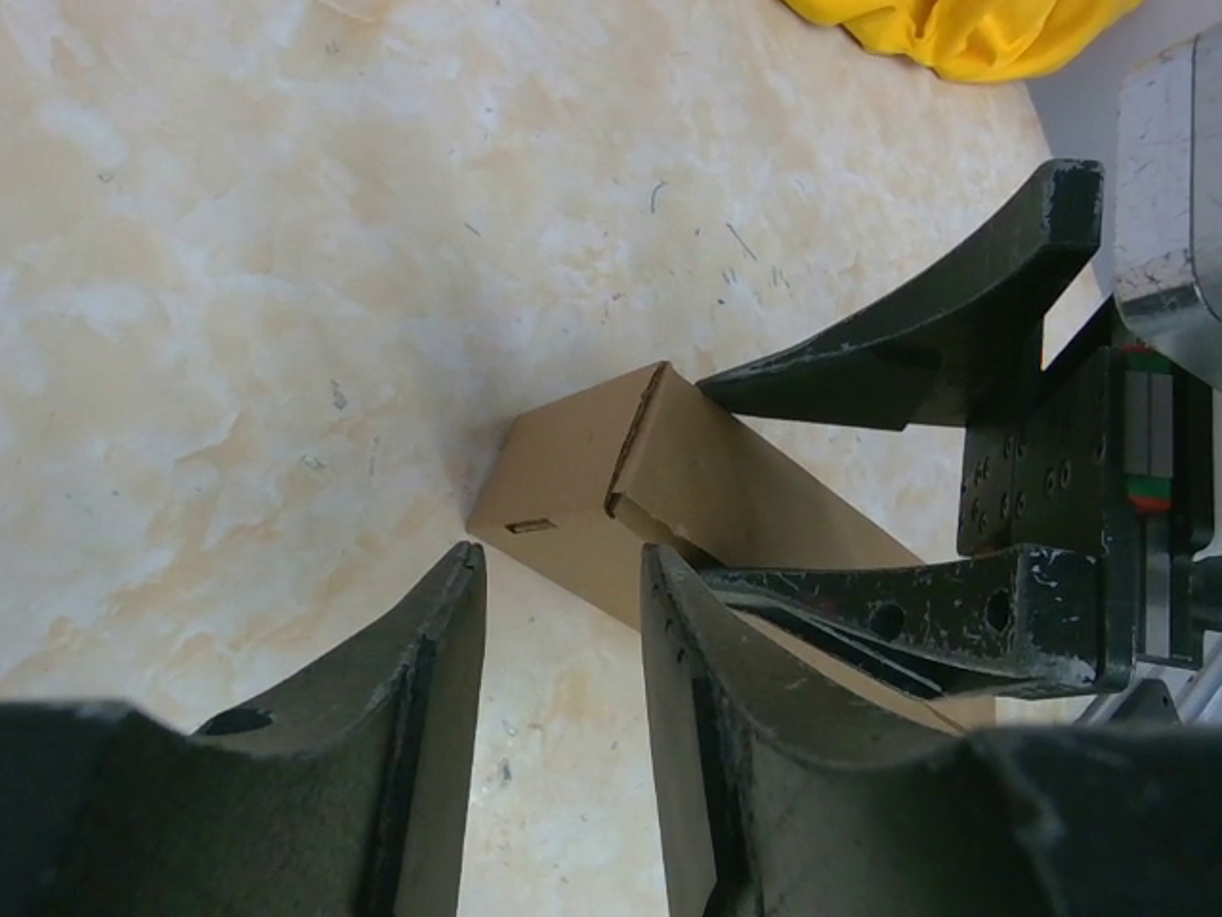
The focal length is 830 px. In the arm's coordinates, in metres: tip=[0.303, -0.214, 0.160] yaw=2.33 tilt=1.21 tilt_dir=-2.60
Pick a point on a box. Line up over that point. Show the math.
Box: at (629, 469)
Going straight down, the gripper lands at: (337, 622)
Gap right in the picture ≈ 0.051 m
Gap up in the picture ≈ 0.038 m
Picture right, in the arm's axes = (cos(yaw), sin(yaw)) = (cos(2.33), sin(2.33)) = (-0.688, 0.725)
Picture up, in the arm's axes = (-sin(yaw), cos(yaw)) = (-0.725, -0.688)
Move = gap right * picture right + gap up * picture up = 0.051 * (-0.688, 0.725) + 0.038 * (-0.725, -0.688) = (-0.063, 0.011) m
New position = tip + move = (0.303, -0.214) + (-0.063, 0.011) = (0.240, -0.203) m
Length of the move = sqrt((-0.063)^2 + 0.011^2) = 0.064 m
Already lined up (within 0.02 m)? 0.064 >= 0.02, so no
